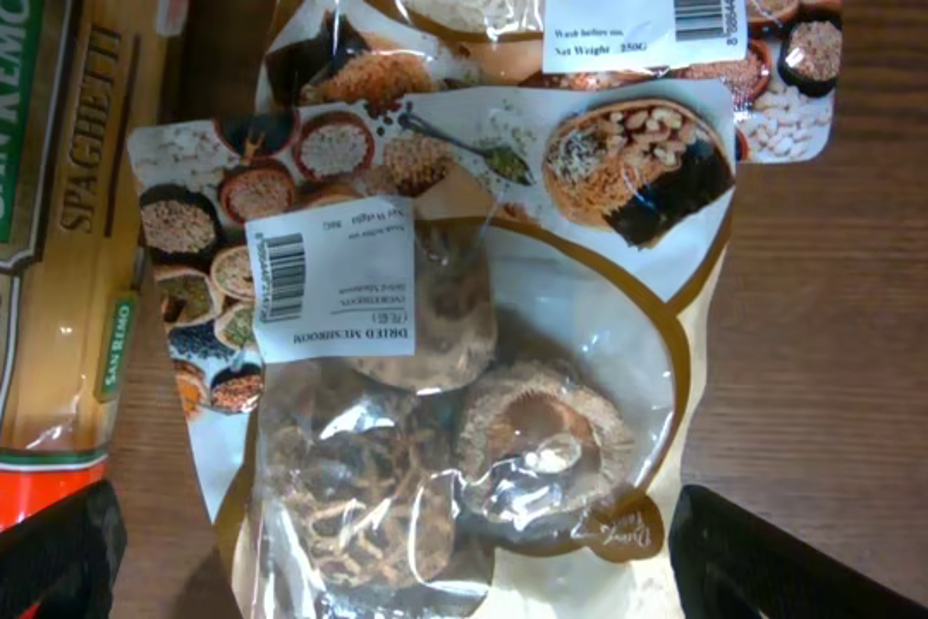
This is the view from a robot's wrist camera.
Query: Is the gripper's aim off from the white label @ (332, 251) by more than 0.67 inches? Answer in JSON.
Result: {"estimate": true}
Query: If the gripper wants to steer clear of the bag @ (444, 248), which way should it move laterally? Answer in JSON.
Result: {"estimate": "left"}
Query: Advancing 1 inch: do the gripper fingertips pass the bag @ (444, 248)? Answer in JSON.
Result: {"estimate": false}
